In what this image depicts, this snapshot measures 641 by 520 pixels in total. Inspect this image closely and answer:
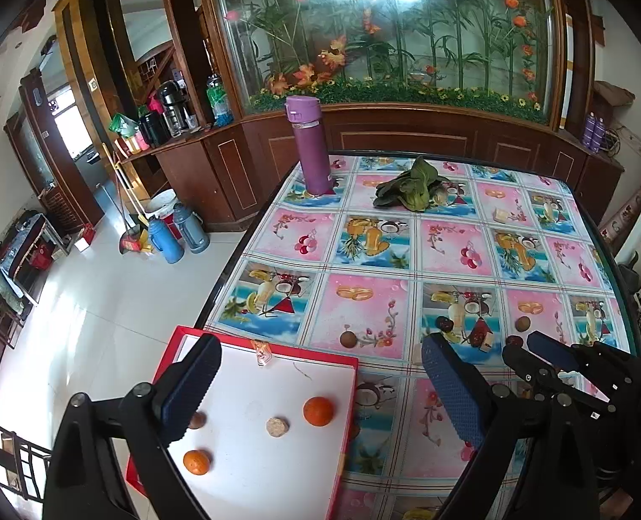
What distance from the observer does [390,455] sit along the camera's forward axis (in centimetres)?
22.1

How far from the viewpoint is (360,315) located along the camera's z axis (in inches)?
14.02

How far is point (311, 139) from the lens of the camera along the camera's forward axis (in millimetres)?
475

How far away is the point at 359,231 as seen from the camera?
0.469 meters

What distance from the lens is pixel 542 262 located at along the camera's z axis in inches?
13.90

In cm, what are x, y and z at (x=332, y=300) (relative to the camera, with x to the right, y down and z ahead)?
(1.8, 6.0, 37.9)

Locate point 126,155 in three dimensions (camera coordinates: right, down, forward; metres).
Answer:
(-1.388, -0.760, 1.362)

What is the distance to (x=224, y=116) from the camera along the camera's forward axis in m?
1.220

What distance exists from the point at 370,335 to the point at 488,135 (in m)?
1.309

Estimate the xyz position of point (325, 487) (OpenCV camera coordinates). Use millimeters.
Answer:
(5, 243, 197)

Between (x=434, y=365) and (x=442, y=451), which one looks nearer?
(x=434, y=365)

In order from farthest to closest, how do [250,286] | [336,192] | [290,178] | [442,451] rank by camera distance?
1. [290,178]
2. [336,192]
3. [250,286]
4. [442,451]

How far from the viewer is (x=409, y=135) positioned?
3.838 ft

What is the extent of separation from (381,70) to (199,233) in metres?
1.469

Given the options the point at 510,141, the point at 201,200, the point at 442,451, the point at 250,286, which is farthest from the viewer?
the point at 201,200

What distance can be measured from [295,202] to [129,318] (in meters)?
1.521

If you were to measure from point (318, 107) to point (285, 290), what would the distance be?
34.7 cm

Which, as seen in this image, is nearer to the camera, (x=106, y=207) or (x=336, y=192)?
(x=336, y=192)

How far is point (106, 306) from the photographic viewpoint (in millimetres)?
1439

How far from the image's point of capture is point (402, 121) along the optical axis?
112.7cm

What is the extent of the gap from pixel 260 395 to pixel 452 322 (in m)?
0.273

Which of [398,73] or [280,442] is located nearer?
[280,442]

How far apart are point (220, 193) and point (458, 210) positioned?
1.396 meters
